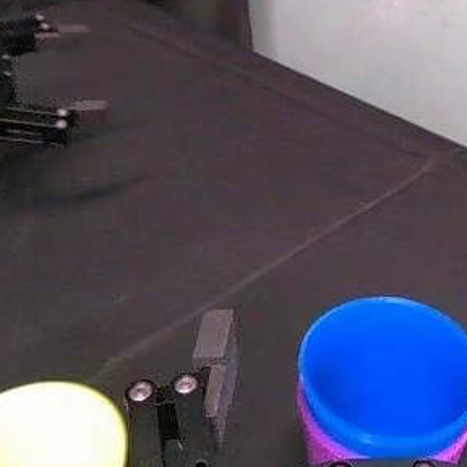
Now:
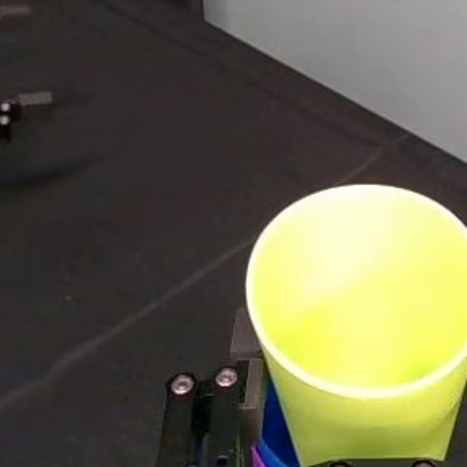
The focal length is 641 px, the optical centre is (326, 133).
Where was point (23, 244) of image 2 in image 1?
[79, 251]
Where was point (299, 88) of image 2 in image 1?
[347, 108]
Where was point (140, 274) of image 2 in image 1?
[192, 278]
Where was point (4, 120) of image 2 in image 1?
[60, 124]
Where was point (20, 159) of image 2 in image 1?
[77, 177]
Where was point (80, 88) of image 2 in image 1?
[135, 113]
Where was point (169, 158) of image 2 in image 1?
[221, 173]
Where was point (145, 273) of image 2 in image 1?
[197, 277]
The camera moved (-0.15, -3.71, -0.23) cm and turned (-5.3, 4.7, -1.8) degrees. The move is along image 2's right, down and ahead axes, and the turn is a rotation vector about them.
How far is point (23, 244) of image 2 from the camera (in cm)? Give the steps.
In image 1: (79, 251)
Lens distortion: small
With the camera's turn undone = (79, 251) rotated by (5.3, -4.7, 1.8) degrees = (17, 185)
Disparity in y = 185 - 244 = -59 px
Pixels from centre = 185 - 133 = 52 px
Depth = (focal length · move down - pixels from centre · move ahead) / disparity = (641 · (-3.71) - 52 · (-0.23)) / (-59) = (-2378.11 - (-11.96)) / (-59) = -2366.15 / (-59) = 40.1 cm
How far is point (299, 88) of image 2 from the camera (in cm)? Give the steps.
In image 1: (347, 108)
Lens distortion: small
With the camera's turn undone = (347, 108) rotated by (5.3, -4.7, 1.8) degrees = (296, 48)
Disparity in y = 48 - 88 = -40 px
Pixels from centre = 48 - 133 = -85 px
Depth = (focal length · move down - pixels from centre · move ahead) / disparity = (641 · (-3.71) - (-85) · (-0.23)) / (-40) = (-2378.11 - 19.55) / (-40) = -2397.66 / (-40) = 59.9 cm
